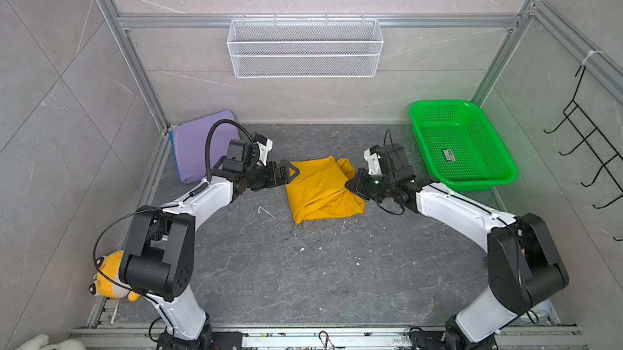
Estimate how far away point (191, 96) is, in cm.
116.5
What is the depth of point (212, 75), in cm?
109.7
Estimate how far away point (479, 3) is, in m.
0.913
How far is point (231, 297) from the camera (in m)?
0.829
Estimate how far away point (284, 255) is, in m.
0.900
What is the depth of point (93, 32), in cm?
86.2
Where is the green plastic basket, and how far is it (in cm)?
(460, 153), 114.1 cm
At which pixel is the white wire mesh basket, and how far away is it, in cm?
(254, 52), 90.0 cm
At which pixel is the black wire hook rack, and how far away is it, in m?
(613, 169), 0.696 m
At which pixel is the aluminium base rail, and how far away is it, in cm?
(262, 348), 76.2 cm
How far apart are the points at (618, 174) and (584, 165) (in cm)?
8.0
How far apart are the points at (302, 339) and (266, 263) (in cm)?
21.0
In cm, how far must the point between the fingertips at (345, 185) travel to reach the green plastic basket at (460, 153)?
51.2
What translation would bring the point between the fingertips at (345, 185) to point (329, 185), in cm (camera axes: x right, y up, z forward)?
-3.8, -1.1, 9.9
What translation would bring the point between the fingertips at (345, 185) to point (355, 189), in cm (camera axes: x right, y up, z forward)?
0.9, 0.2, -11.1
